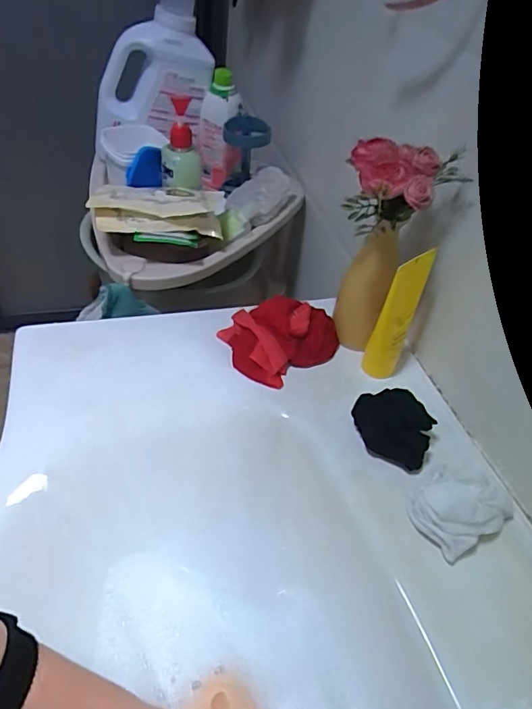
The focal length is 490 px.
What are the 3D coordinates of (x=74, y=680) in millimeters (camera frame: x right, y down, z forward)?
(-110, 187, 284)

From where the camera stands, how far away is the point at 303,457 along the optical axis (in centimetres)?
51.1

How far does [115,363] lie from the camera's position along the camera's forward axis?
538mm

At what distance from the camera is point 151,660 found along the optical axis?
0.433 metres

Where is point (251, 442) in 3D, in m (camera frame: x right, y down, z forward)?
(-0.015, 0.093, 0.520)

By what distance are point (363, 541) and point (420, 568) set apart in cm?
5.5

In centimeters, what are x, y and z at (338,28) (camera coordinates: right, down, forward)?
(10.7, -47.9, 72.6)

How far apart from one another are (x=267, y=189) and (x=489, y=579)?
2.016 ft

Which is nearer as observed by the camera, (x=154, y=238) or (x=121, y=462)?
(x=121, y=462)

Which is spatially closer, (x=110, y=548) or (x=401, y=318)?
(x=110, y=548)

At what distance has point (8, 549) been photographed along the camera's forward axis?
423 mm

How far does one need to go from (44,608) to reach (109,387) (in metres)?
0.208

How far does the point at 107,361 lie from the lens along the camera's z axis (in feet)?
1.761

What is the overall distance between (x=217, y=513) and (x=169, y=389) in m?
0.140

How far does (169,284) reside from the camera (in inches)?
26.13

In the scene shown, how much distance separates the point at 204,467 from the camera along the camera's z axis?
511mm

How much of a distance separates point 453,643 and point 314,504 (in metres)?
0.164

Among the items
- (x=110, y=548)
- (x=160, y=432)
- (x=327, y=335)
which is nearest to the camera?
(x=110, y=548)

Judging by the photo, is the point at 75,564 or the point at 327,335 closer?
the point at 75,564

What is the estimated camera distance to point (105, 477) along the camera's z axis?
479 mm

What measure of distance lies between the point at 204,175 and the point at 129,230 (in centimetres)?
29.8

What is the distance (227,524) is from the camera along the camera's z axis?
0.500 m

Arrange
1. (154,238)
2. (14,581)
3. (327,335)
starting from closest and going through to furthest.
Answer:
1. (14,581)
2. (327,335)
3. (154,238)
